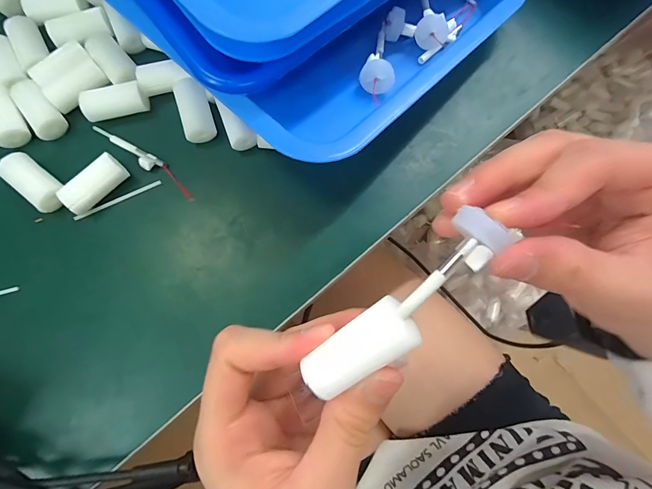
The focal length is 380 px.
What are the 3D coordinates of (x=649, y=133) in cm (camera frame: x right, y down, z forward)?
(68.0, -23.6, 78.2)

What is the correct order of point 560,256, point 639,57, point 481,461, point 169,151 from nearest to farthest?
point 560,256 → point 169,151 → point 481,461 → point 639,57

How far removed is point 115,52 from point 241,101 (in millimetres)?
134

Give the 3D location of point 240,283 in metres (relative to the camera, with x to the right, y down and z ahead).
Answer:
(-0.056, 0.024, 0.251)

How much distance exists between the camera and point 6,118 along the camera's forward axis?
0.254 meters

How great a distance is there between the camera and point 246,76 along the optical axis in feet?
0.682

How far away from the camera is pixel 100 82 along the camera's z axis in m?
0.259

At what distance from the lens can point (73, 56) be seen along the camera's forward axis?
260 mm

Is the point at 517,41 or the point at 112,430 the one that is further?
the point at 517,41

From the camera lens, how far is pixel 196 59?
20.7 centimetres

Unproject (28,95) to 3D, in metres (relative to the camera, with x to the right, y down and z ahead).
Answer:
(-0.204, -0.103, 0.256)

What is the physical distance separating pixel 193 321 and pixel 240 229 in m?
0.067

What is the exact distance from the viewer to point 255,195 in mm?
253

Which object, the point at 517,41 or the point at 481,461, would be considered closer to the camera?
the point at 517,41

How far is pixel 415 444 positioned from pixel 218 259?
0.830 feet

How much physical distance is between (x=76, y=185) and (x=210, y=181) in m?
0.081

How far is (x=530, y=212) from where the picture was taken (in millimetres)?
121

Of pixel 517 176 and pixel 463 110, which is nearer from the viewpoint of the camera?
pixel 517 176

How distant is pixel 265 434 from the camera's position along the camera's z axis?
0.153 metres

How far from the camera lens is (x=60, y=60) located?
0.260 meters

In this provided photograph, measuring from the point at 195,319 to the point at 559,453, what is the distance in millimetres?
316

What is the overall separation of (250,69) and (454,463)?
361 millimetres

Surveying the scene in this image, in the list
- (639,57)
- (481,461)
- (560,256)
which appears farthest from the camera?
(639,57)
